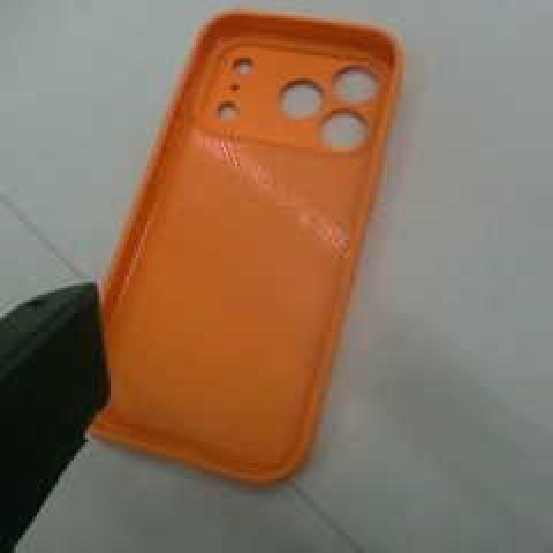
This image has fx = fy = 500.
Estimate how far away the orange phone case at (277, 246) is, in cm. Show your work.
Actual size ≈ 7.7 cm
Opposite edges: (133, 210), (356, 266)
Apparent size = √((356 - 133)² + (266 - 210)²) = 230 px
Distance = focal length × actual size / apparent size = 500 × 7.7 / 230 = 16.7 cm
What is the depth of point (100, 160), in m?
0.185
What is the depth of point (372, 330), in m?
0.155
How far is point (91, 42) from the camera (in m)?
0.203
